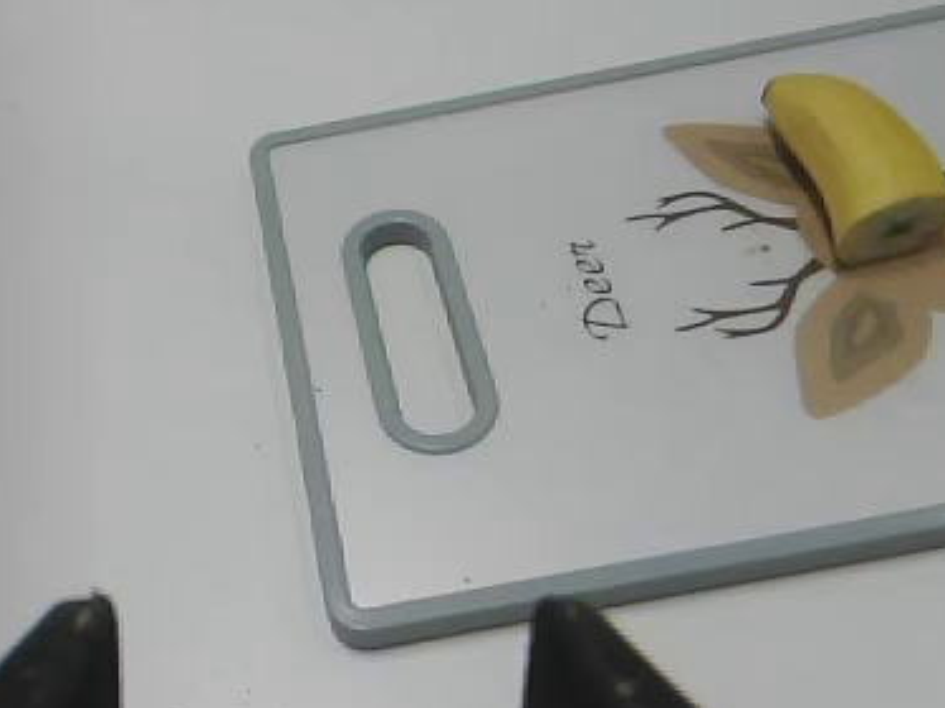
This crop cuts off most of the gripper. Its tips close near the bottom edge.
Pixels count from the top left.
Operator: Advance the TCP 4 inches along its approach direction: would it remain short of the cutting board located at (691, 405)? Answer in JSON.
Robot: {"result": true}
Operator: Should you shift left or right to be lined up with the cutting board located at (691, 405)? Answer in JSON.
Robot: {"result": "right"}
